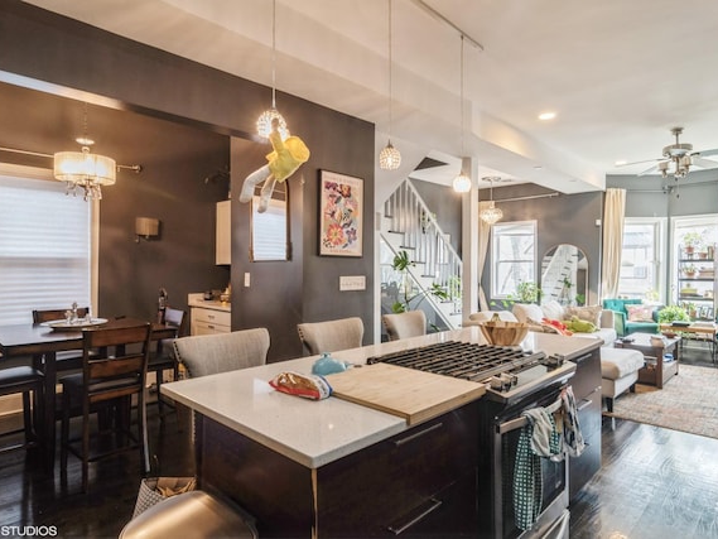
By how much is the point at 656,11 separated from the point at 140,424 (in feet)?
13.9

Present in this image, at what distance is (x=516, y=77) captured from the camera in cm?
372

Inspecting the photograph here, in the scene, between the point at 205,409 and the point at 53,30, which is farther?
the point at 53,30

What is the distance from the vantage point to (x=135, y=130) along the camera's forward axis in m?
4.61

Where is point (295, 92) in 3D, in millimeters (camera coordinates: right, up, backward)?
(-472, 1321, -3216)

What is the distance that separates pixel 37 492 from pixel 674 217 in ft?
30.1

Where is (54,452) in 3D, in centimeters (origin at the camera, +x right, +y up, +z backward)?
(-201, -121, -284)

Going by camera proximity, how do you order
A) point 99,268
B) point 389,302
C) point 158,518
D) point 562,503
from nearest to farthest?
point 158,518, point 562,503, point 99,268, point 389,302

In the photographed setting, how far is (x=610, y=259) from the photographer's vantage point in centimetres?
763

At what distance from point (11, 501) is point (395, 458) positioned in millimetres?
2434

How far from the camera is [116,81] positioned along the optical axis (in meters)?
2.37

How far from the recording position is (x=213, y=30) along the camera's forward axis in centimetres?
235

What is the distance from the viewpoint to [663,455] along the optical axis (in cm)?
309

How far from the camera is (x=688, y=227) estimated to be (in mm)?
7421

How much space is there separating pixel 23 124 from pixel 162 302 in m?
2.02

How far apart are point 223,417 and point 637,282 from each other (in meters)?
8.55

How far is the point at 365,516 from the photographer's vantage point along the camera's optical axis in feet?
3.70

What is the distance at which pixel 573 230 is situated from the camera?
8072 mm

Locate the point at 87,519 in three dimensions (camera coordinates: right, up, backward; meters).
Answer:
(-1.39, -1.28, -2.21)

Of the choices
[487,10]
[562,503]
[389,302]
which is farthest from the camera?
[389,302]

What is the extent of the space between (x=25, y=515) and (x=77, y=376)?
0.86 m

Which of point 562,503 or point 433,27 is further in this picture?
point 433,27

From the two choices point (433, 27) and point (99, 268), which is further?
point (99, 268)
